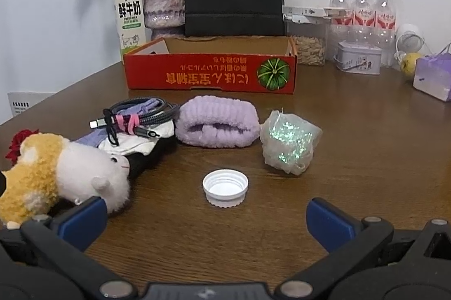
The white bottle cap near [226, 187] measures 4.2 centimeters across.
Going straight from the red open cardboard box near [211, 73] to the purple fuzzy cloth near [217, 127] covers 20.7 centimeters.
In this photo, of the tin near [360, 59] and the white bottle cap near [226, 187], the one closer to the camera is the white bottle cap.
